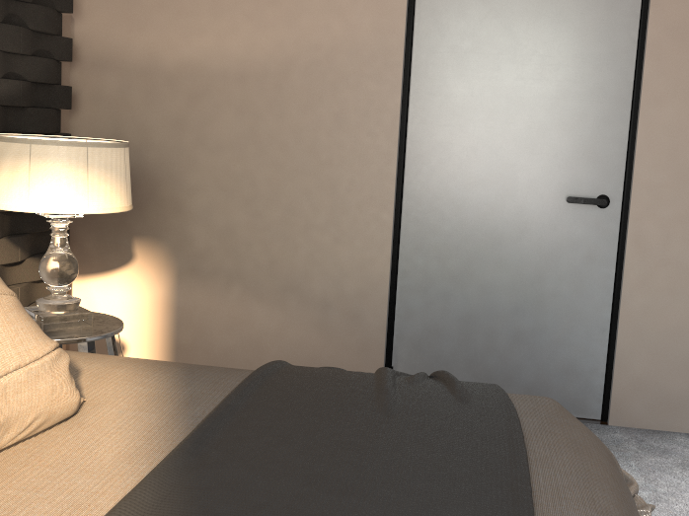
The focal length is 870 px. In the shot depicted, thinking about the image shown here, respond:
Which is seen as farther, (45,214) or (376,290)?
(376,290)

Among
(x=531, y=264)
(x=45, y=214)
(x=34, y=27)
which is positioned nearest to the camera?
(x=45, y=214)

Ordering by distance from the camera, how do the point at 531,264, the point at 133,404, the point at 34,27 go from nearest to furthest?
1. the point at 133,404
2. the point at 34,27
3. the point at 531,264

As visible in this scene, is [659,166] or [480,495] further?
[659,166]

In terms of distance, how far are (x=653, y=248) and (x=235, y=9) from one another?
80.7 inches

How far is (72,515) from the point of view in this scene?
1.32 metres

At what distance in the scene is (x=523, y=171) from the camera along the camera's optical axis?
144 inches

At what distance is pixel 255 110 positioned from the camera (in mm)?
3807

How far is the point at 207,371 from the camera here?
2.10 metres

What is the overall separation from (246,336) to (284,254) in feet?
1.38

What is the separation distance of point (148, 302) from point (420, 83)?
1.57 metres

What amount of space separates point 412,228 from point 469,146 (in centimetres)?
44

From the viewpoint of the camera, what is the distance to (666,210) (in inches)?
139

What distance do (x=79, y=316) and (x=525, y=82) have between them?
2.00 meters

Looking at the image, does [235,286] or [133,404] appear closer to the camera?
[133,404]

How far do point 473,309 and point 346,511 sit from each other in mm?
2541

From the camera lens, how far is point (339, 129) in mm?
3746

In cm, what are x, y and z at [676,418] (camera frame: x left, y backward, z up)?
(-142, -363, -69)

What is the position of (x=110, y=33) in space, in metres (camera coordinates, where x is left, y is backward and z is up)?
(1.02, -3.89, 0.99)

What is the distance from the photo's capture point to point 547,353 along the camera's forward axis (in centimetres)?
376

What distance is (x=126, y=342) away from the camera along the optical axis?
13.4 feet

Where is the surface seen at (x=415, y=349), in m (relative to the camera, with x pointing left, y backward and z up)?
(-0.32, -3.87, -0.41)

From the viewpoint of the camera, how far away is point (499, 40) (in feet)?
11.9
